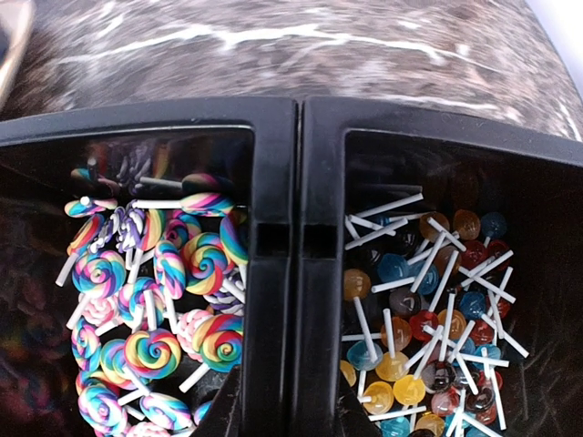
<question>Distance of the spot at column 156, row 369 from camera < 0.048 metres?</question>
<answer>no</answer>
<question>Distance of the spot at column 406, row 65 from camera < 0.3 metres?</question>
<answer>yes</answer>
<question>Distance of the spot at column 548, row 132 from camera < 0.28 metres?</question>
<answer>yes</answer>
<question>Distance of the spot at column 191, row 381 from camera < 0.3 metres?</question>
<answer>yes</answer>
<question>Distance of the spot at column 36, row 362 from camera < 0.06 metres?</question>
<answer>no</answer>
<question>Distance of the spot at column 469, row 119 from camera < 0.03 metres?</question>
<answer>no</answer>
